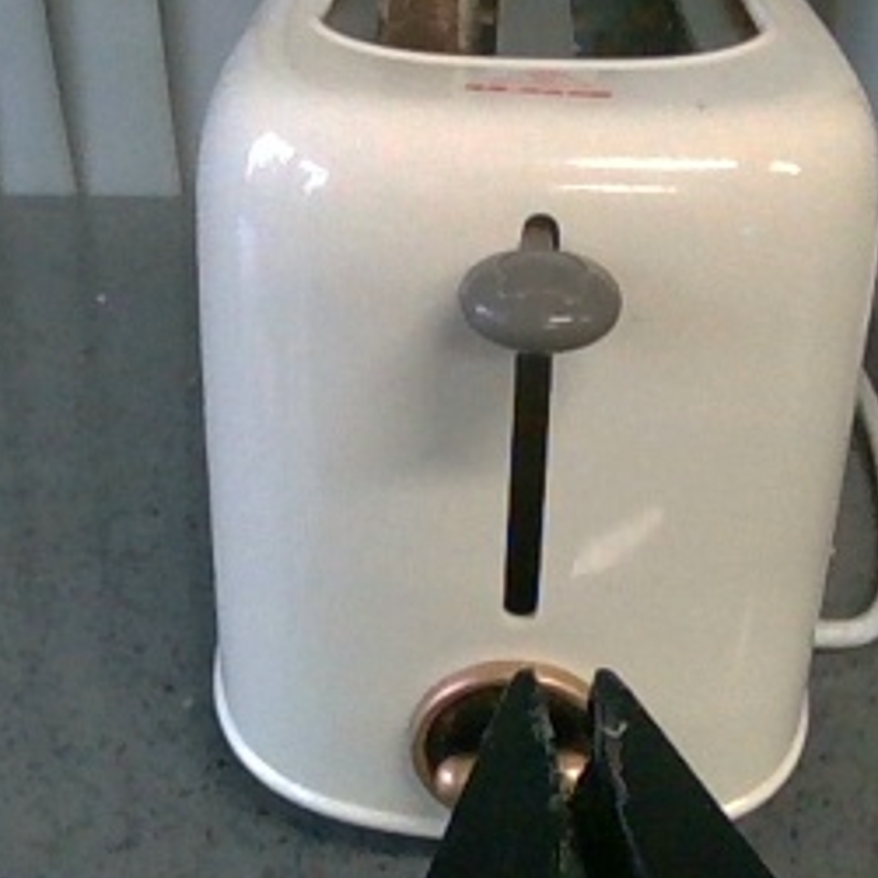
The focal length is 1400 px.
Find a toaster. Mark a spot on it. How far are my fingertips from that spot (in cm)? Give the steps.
Where the fingertips would meet: at (531, 692), depth ≈ 10.2 cm
Toaster: at (536, 288), depth ≈ 20.1 cm
Forward = object depth - fingertip depth = 20.1 - 10.2 = 9.9 cm
Right of the fingertips ≈ 1.0 cm
Down from the fingertips ≈ -3.7 cm
Distance = √(forward² + right² + down²) = √(9.9² + 1.0² + (-3.7)²) = 10.6 cm
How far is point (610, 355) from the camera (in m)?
0.231
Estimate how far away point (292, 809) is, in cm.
30.9
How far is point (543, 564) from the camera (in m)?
0.250
